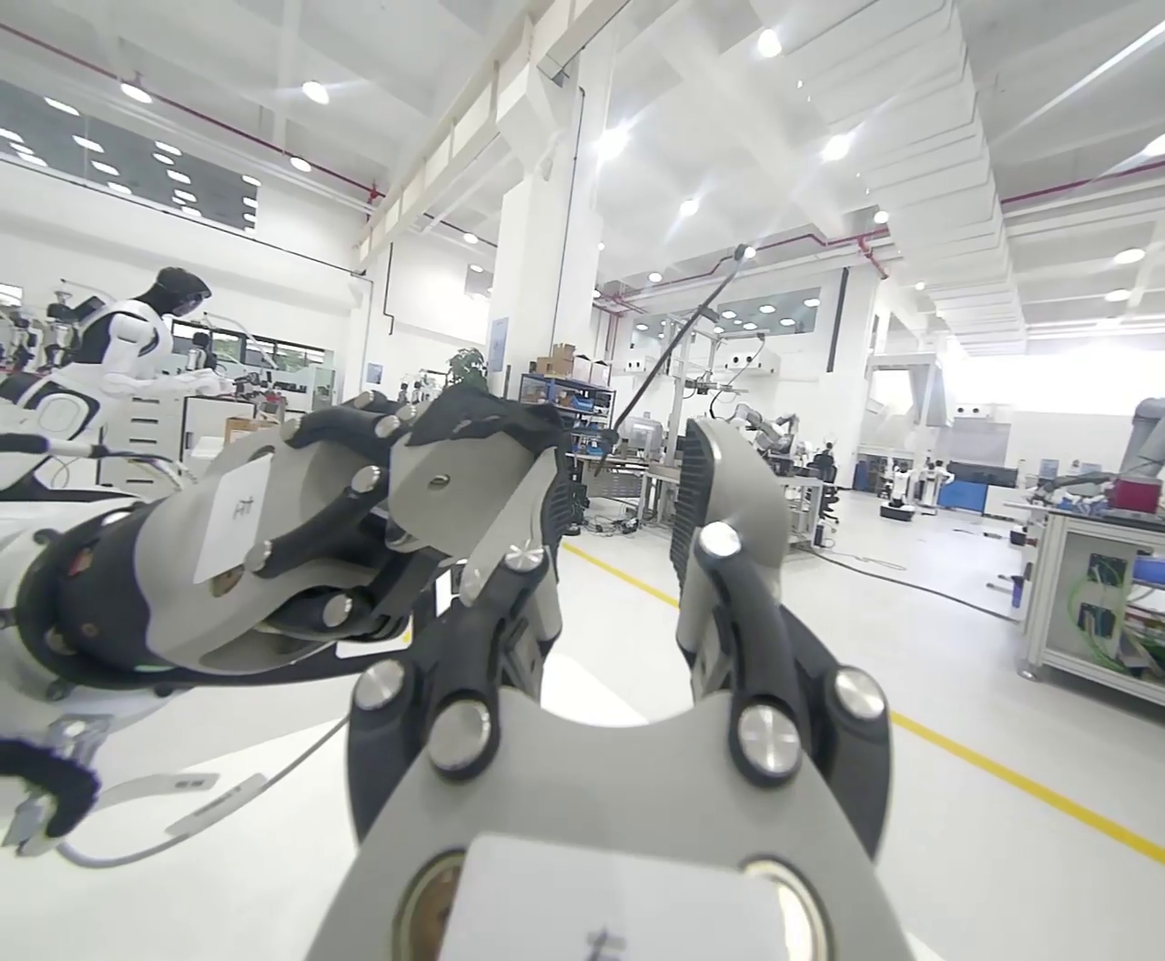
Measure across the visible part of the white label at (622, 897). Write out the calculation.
Real size ≈ 3.5 cm
Endpoints: (454, 897), (779, 897)
Size in pixels = 779 - 454 = 325 px
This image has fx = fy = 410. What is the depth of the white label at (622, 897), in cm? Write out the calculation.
Depth = focal length * real size / size in pixels = 410 * 3.5 / 325 = 4.4 cm
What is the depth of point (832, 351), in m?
6.651
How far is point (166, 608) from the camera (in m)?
0.115
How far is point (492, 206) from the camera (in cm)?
613.0
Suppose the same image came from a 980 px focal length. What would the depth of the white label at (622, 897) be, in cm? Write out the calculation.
Depth = focal length * real size / size in pixels = 980 * 3.5 / 325 = 10.6 cm
